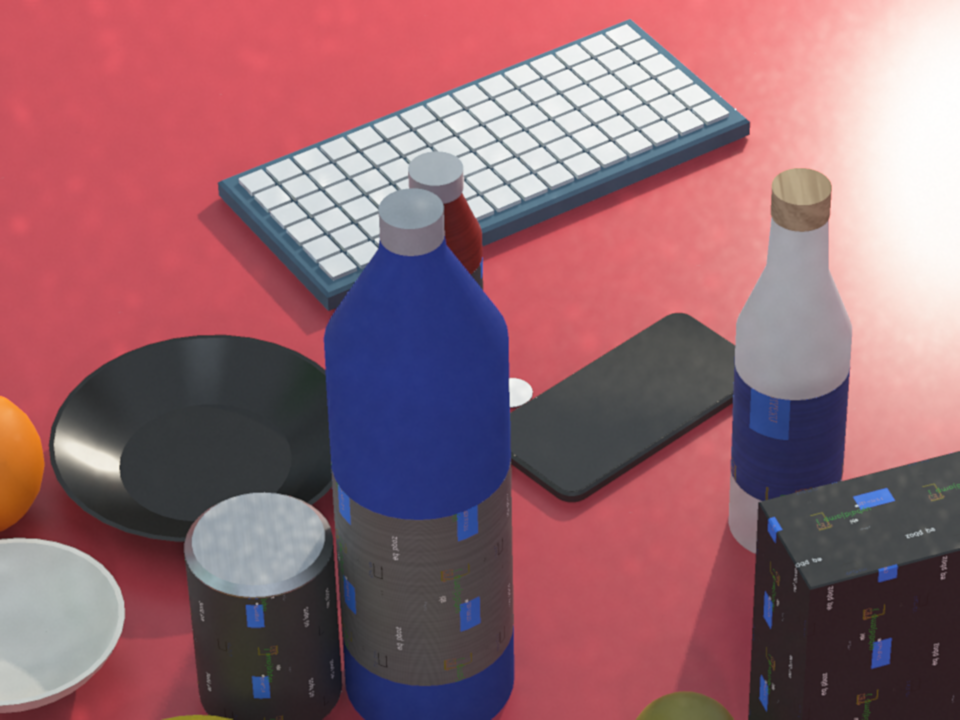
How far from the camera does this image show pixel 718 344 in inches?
78.99

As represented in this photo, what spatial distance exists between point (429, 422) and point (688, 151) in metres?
0.537

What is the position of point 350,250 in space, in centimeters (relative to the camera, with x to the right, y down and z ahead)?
(-7.6, -6.4, 206.2)

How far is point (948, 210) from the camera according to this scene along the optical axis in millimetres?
2107

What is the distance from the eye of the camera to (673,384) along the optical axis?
1.981 m

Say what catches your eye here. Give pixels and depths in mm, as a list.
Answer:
- phone [623, 407]: 1967 mm
- keyboard [506, 144]: 2137 mm

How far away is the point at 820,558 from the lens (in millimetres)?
1603

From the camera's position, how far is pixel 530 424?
1958mm

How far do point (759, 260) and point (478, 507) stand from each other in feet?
1.416

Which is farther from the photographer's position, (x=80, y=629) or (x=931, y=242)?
(x=931, y=242)

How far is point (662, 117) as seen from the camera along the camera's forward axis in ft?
7.075

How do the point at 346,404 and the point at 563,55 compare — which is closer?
the point at 346,404

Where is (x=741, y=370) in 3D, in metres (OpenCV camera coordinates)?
(0.135, 0.005, 1.820)

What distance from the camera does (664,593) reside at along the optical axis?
1.868m

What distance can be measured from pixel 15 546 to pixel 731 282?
0.463 metres

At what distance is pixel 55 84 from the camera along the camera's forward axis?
87.35 inches

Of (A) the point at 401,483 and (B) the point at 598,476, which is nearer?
(A) the point at 401,483

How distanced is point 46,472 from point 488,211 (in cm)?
31.9
